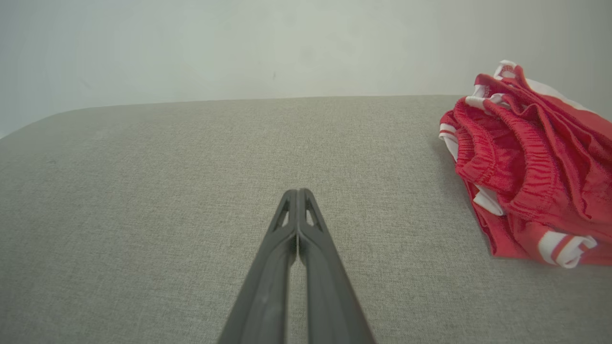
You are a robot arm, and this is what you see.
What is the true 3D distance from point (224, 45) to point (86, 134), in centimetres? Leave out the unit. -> 36.5
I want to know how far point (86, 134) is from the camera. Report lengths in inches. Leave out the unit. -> 14.1
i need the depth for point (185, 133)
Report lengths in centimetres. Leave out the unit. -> 32.4
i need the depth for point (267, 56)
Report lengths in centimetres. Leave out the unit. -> 56.6
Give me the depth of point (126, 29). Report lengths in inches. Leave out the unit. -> 22.1
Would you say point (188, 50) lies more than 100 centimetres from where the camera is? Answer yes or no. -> no
